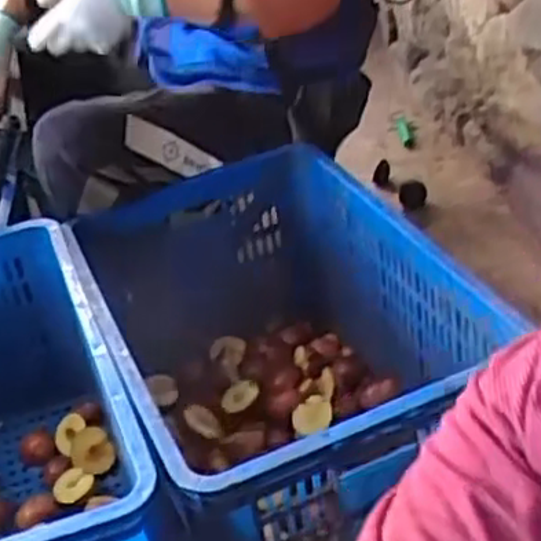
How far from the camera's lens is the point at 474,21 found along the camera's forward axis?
157.7cm

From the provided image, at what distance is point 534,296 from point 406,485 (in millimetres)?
1182

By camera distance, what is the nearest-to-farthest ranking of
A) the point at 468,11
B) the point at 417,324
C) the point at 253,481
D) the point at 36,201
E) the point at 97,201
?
the point at 253,481
the point at 417,324
the point at 97,201
the point at 36,201
the point at 468,11

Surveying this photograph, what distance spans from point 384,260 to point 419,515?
28.04 inches

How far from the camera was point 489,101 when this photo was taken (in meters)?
1.567

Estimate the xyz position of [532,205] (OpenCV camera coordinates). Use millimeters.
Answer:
(424, -105, 1462)

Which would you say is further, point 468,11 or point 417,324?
point 468,11

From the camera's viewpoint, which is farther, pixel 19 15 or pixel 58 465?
pixel 19 15

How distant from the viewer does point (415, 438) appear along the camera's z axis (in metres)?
0.836

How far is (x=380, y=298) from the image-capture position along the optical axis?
111.9cm

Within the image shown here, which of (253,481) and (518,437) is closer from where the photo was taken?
(518,437)

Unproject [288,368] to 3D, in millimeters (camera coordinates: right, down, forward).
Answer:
(26, 141, 1281)

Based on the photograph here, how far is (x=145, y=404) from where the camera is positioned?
851 mm

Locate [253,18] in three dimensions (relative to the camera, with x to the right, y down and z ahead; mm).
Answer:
(-20, -309, 1086)

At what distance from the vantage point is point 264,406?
3.919 feet

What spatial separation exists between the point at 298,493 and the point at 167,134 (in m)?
0.566

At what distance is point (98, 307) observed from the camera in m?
1.004

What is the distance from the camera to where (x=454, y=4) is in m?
1.660

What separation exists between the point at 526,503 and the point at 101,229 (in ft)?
2.963

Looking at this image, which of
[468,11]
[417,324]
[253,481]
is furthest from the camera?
[468,11]

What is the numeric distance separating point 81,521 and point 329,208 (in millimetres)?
667

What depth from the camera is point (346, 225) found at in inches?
49.72

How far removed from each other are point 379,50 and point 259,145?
0.851 meters
